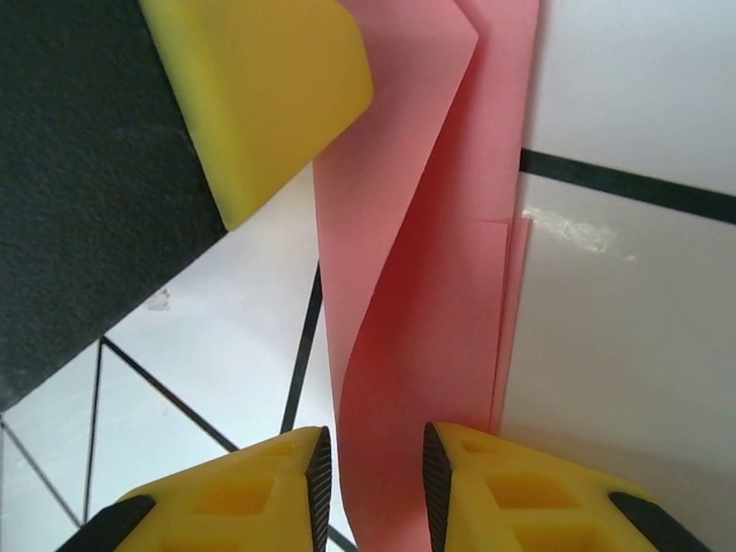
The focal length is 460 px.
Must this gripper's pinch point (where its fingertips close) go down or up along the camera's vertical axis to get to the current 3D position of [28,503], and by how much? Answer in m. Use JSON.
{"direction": "down", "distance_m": 0.086}

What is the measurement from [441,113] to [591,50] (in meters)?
0.026

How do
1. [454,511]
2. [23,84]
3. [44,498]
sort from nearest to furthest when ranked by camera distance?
[23,84] → [454,511] → [44,498]

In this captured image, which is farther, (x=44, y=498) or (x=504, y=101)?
(x=44, y=498)

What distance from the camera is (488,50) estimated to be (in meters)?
0.081

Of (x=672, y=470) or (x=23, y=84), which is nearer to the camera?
(x=23, y=84)

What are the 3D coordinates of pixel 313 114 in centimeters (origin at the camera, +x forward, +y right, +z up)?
(6.5, -0.8, 2.4)

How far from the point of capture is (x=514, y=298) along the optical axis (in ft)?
0.278

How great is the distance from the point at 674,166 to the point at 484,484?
5.6cm

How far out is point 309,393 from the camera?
11.7cm

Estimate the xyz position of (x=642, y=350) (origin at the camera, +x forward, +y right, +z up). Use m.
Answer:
(0.074, 0.045, -0.011)

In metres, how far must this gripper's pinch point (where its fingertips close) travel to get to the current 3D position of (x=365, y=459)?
0.015

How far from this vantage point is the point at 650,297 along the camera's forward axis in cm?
7.3

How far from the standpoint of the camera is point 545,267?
0.081 m

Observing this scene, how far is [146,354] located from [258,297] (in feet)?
0.211

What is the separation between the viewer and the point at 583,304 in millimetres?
78

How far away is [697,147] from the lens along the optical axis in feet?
0.220

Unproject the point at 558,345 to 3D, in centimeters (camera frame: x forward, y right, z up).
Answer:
(8.1, 3.4, -1.2)

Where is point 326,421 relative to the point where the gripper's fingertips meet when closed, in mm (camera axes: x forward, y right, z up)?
(22, -13, -1)

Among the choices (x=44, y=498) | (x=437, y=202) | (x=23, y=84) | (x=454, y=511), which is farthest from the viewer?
(x=44, y=498)

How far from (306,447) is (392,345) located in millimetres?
30

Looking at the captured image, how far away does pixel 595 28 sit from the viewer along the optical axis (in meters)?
0.073

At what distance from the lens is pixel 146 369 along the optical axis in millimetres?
162

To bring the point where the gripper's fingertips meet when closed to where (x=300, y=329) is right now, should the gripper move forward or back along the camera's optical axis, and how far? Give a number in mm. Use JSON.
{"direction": "forward", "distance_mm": 24}

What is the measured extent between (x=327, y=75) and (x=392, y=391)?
0.213 feet

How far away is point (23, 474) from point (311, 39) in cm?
29.1

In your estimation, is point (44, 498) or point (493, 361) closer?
point (493, 361)
